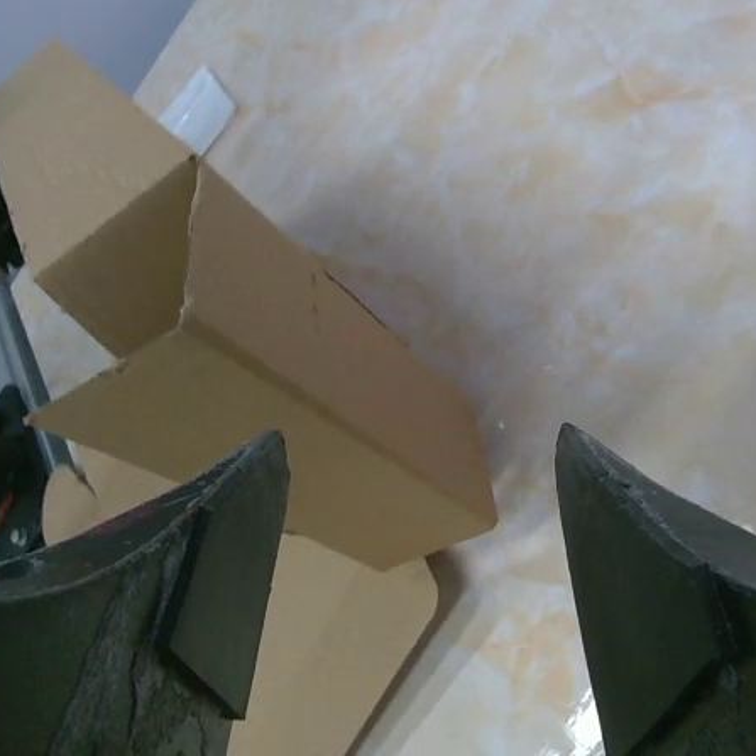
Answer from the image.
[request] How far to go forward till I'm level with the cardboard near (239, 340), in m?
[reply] The fingertips would draw even with the cardboard near (239, 340) after a forward move of 0.041 metres.
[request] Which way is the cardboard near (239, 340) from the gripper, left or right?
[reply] In the photo, the cardboard near (239, 340) is found to the left of the gripper.
